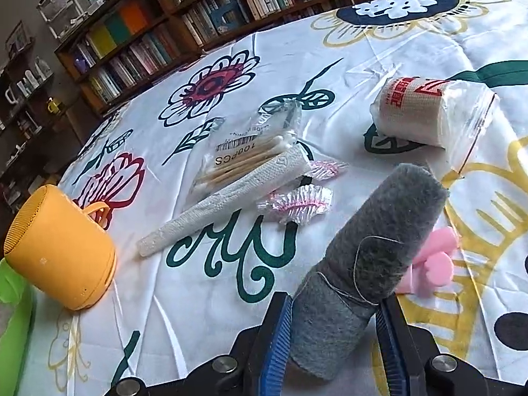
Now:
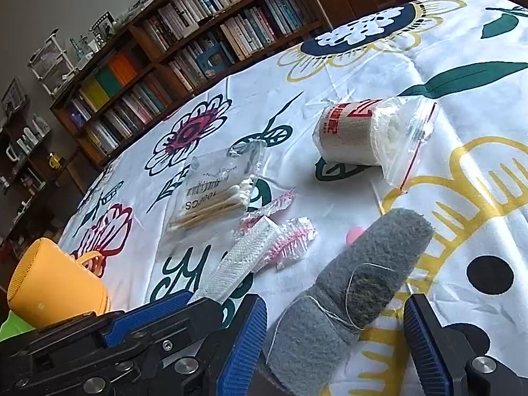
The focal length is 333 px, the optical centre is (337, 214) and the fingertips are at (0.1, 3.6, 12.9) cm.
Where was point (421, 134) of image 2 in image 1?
[481, 122]
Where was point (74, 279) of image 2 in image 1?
[81, 232]
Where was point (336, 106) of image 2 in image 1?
[398, 79]
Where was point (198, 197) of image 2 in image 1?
[229, 152]
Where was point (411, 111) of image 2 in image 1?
[475, 98]
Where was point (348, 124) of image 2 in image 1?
[414, 100]
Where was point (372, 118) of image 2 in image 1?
[442, 98]
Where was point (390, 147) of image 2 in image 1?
[452, 130]
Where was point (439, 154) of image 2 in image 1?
[498, 144]
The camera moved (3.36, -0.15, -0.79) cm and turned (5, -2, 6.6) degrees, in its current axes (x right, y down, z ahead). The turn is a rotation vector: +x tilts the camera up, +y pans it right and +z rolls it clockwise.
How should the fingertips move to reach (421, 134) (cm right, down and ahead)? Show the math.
In image 1: (481, 122)
Lens distortion: too large to triangulate
Depth by eye: about 17.7 cm
Right of the camera: about 4.6 cm
Down from the camera: about -4.5 cm
From the fingertips = (right, down, depth) - fingertips = (4.6, -4.5, 17.7) - (0.1, 3.6, 12.9) = (4.5, -8.1, 4.8) cm
Between the fingers? no
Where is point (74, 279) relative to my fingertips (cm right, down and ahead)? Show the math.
In image 1: (81, 232)
Lens distortion: too large to triangulate
Depth by eye: about 19.4 cm
Right of the camera: about -20.4 cm
Down from the camera: about 5.0 cm
From the fingertips = (right, down, depth) - fingertips = (-20.4, 5.0, 19.4) - (0.1, 3.6, 12.9) = (-20.5, 1.4, 6.5) cm
Between the fingers? no
